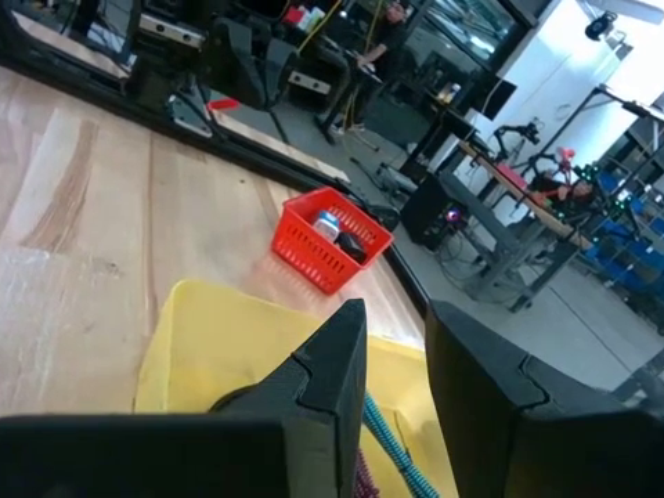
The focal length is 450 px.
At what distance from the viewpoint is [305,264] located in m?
0.495

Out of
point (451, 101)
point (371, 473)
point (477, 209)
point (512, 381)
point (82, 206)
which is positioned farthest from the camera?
point (451, 101)

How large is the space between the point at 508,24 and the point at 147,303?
500.4 cm

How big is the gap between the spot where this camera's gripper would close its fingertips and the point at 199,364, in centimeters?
24.0

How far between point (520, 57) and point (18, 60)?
4883 millimetres

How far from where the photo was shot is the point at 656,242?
425.1 cm

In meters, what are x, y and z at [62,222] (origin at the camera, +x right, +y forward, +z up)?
(-0.207, 0.359, 0.021)

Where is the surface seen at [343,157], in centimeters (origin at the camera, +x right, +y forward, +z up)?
(12.0, 424.2, 86.8)

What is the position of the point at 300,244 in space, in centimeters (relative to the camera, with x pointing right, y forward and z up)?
(-3.2, 48.7, 0.5)

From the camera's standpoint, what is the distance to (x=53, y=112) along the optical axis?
468 mm

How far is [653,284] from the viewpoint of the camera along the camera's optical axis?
424.3 cm

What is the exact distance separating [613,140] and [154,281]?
477.0 cm

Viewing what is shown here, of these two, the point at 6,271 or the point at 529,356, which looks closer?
the point at 529,356

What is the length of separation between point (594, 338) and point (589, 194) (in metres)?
1.368

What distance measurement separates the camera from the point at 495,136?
4.010m

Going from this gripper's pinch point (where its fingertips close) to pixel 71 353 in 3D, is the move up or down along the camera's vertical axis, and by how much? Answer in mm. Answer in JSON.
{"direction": "down", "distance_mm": 45}

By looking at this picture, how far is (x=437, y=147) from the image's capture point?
4.191 meters

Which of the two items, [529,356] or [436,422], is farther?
[436,422]

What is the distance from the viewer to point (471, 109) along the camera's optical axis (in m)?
4.035

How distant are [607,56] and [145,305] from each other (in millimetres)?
5118

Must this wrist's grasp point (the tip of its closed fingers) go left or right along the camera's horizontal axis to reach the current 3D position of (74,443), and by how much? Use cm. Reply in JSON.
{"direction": "left", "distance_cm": 3.7}

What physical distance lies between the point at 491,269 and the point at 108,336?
3276mm

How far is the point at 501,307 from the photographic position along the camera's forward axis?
10.894 feet

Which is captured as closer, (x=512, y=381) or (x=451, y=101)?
(x=512, y=381)

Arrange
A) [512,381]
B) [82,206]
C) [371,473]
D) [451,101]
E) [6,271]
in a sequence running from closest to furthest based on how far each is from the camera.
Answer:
1. [512,381]
2. [6,271]
3. [371,473]
4. [82,206]
5. [451,101]

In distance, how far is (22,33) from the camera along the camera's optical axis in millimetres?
490

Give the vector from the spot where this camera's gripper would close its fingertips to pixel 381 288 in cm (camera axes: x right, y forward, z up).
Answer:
(4.8, 47.6, -3.3)
